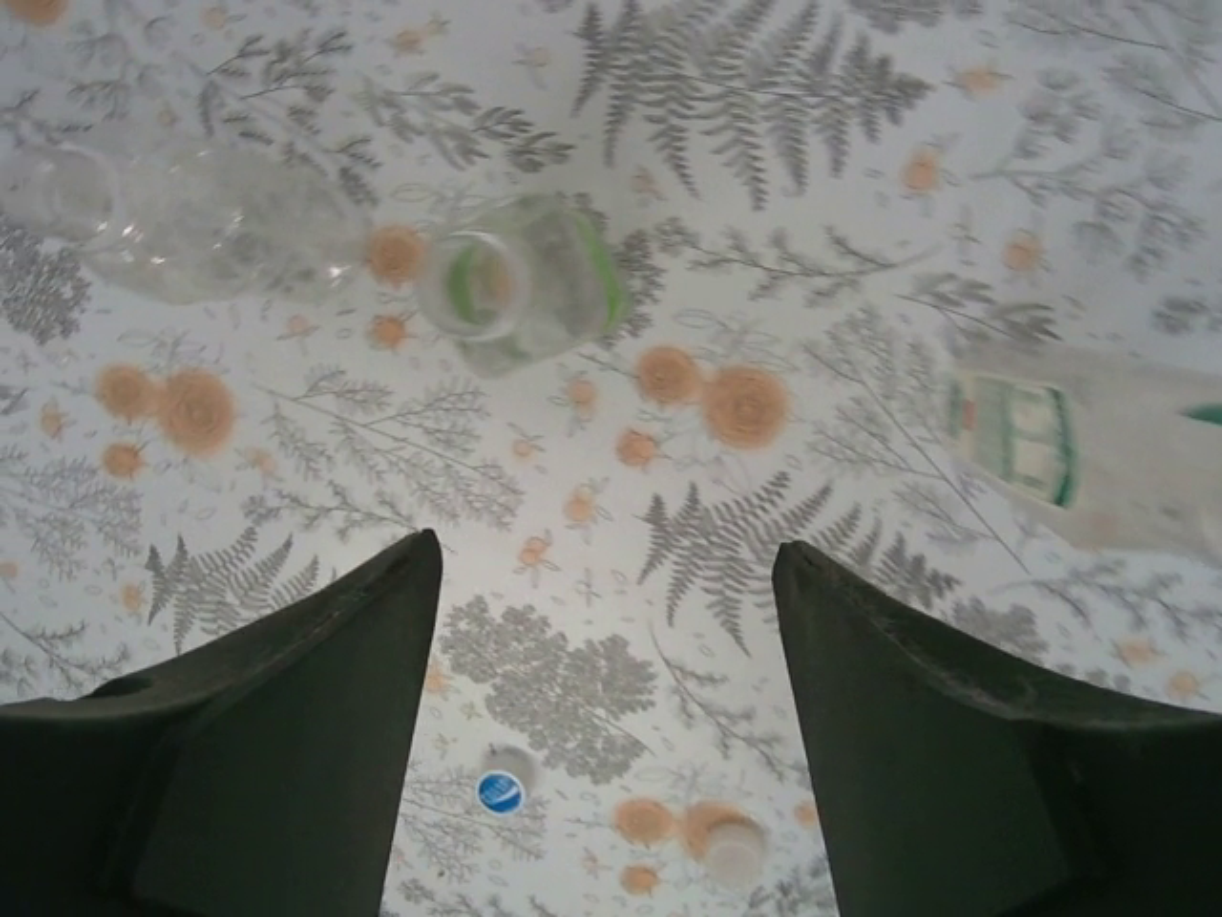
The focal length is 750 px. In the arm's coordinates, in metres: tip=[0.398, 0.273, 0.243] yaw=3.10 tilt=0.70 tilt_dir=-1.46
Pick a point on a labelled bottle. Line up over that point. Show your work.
Labelled bottle: pixel (1060, 449)
Where the gripper would land: (673, 415)
Error right in the image ≈ 0.132 m
Error up in the image ≈ 0.004 m
Image right, in the arm's axes = (cos(yaw), sin(yaw)) = (cos(3.10), sin(3.10)) = (-0.999, 0.042)
Image up, in the arm's axes = (-sin(yaw), cos(yaw)) = (-0.042, -0.999)
Move = error right × image right + error up × image up = 0.132 × (-0.999, 0.042) + 0.004 × (-0.042, -0.999) = (-0.132, 0.002) m
Goal = tip + move = (0.398, 0.273) + (-0.132, 0.002) = (0.266, 0.275) m
Length of the move = √((-0.132)² + 0.002²) = 0.132 m
Lined up before moving (within 0.02 m)? 0.132 ≥ 0.02, so no
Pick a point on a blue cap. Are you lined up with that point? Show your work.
Blue cap: pixel (503, 789)
Where the gripper would land: (673, 415)
Error right in the image ≈ -0.090 m
Error up in the image ≈ -0.207 m
Image right, in the arm's axes = (cos(yaw), sin(yaw)) = (cos(3.10), sin(3.10)) = (-0.999, 0.042)
Image up, in the arm's axes = (-sin(yaw), cos(yaw)) = (-0.042, -0.999)
Move = error right × image right + error up × image up = -0.090 × (-0.999, 0.042) + (-0.207) × (-0.042, -0.999) = (0.099, 0.203) m
Goal = tip + move = (0.398, 0.273) + (0.099, 0.203) = (0.497, 0.476) m
Length of the move = √(0.099² + 0.203²) = 0.226 m
Lined up (within 0.02 m)? 0.226 ≥ 0.02, so no
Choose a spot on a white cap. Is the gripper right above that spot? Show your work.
White cap: pixel (732, 841)
Where the gripper would land: (673, 415)
Error right in the image ≈ 0.035 m
Error up in the image ≈ -0.238 m
Image right, in the arm's axes = (cos(yaw), sin(yaw)) = (cos(3.10), sin(3.10)) = (-0.999, 0.042)
Image up, in the arm's axes = (-sin(yaw), cos(yaw)) = (-0.042, -0.999)
Move = error right × image right + error up × image up = 0.035 × (-0.999, 0.042) + (-0.238) × (-0.042, -0.999) = (-0.025, 0.239) m
Goal = tip + move = (0.398, 0.273) + (-0.025, 0.239) = (0.373, 0.512) m
Length of the move = √((-0.025)² + 0.239²) = 0.240 m
Lined up (within 0.02 m)? 0.240 ≥ 0.02, so no
